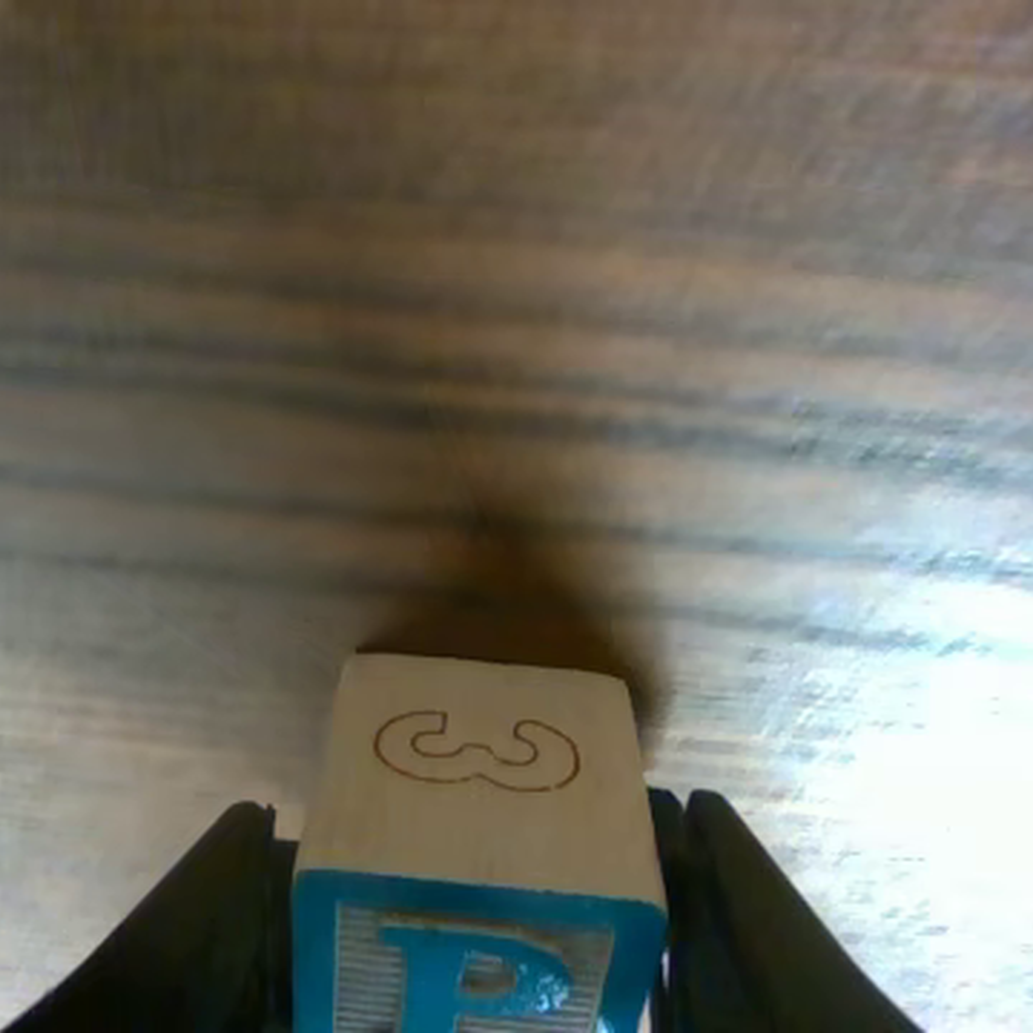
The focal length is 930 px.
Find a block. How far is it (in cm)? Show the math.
Location: (477, 899)
Opposite edges: (299, 843), (652, 843)
Size in pixels = 652 - 299 = 353 px
Physical size ≈ 3.0 cm
Distance from the camera = focal length × physical size / size in pixels = 930 × 3.0 / 353 = 7.9 cm
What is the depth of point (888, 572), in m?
0.091
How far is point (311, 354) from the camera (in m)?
0.087
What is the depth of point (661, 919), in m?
0.074
